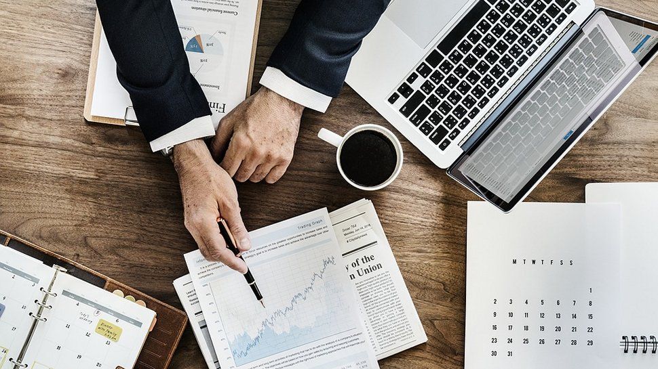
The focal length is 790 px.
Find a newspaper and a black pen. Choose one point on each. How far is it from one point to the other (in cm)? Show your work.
Newspaper: at (365, 280), depth ≈ 105.7 cm
Black pen: at (237, 252), depth ≈ 102.4 cm
Difference in the image plane ≈ 17.4 cm
Depth difference = 105.7 - 102.4 = 3.3 cm
Distance = √(difference in the image plane² + depth difference²) = √(17.4² + 3.3²) = 17.7 cm
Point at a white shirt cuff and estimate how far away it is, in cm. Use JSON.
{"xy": [294, 90], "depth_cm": 101.7}
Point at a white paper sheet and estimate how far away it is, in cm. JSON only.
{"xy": [288, 300], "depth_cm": 105.1}
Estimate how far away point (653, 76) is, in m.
1.059
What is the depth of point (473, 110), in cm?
103.4
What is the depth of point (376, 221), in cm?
106.0
